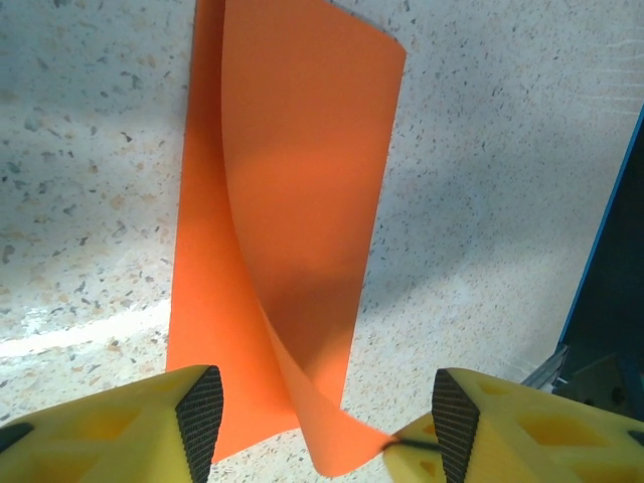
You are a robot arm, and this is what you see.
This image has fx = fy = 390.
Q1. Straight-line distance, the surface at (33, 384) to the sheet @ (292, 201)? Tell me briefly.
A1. Straight-line distance, the surface at (33, 384) to the sheet @ (292, 201): 4.1 inches.

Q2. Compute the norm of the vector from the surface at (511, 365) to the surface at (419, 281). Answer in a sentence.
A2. Going straight from the surface at (511, 365) to the surface at (419, 281) covers 11.4 inches.

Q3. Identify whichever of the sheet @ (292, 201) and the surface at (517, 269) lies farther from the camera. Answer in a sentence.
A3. Out of the sheet @ (292, 201) and the surface at (517, 269), the one further from the camera is the surface at (517, 269).

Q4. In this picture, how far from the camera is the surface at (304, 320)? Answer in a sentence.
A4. The estimated depth of the surface at (304, 320) from the camera is 7.3 inches.

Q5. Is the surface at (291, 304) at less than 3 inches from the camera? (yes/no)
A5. no

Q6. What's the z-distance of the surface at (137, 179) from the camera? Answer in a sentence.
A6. The surface at (137, 179) has a depth from the camera of 4.6 inches.

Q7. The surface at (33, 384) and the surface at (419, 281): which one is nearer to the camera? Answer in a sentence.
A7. For the surface at (33, 384) versus the surface at (419, 281), closer to the camera is the surface at (33, 384).

